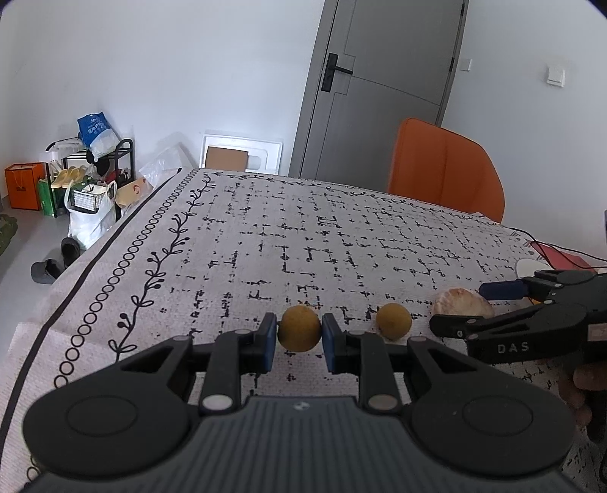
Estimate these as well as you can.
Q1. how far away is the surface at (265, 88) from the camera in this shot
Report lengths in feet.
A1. 4.4

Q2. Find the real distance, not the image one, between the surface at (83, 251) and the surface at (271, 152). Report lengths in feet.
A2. 4.0

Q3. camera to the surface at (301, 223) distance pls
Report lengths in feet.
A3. 1.0

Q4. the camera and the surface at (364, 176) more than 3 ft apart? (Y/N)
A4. Y.

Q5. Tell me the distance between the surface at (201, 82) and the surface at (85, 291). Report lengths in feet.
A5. 5.0

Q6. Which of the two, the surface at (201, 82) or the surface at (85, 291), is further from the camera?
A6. surface at (201, 82)

